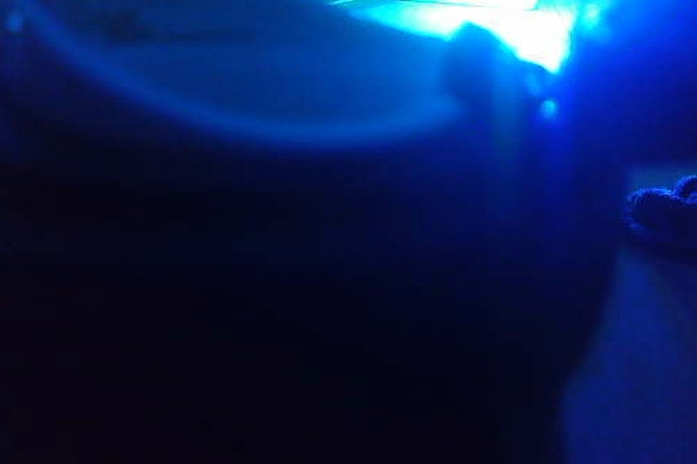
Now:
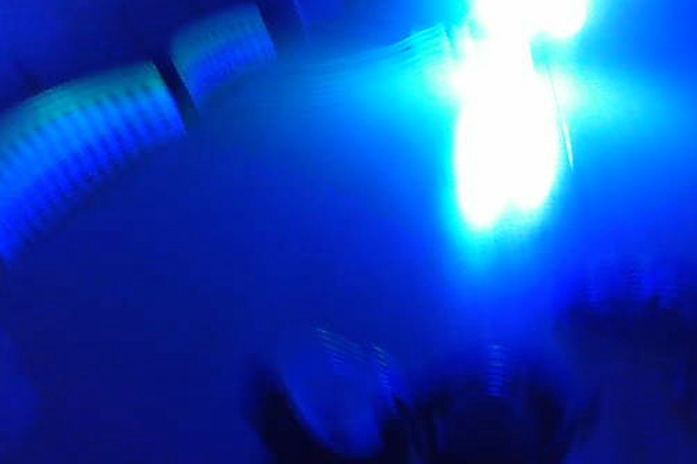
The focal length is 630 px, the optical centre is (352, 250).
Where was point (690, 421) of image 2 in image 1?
out of view
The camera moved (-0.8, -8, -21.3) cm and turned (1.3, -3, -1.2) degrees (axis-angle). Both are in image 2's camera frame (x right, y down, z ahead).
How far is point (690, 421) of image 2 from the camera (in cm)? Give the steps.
Same point in image 1: out of view, so can't triangulate
Depth ≈ 54.3 cm
